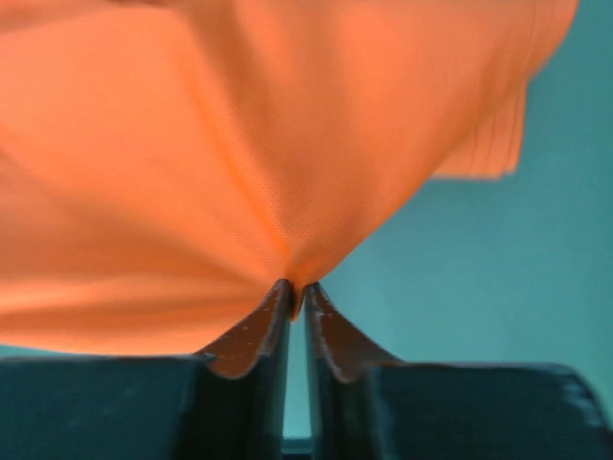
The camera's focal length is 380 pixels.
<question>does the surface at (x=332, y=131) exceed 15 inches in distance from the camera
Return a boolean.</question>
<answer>false</answer>
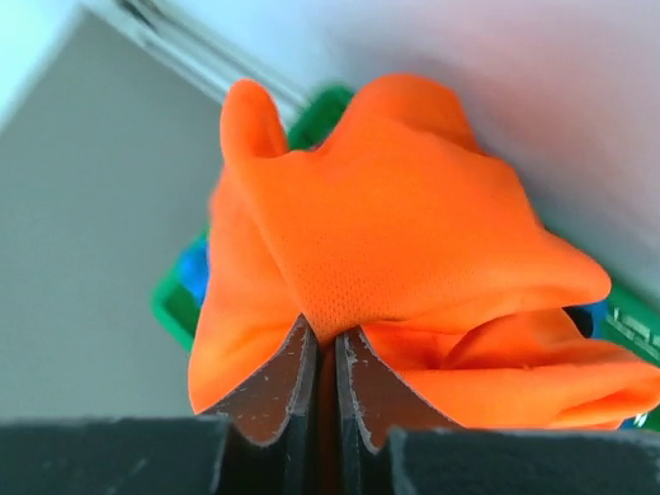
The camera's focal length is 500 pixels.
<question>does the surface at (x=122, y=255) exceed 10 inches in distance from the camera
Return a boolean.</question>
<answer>true</answer>
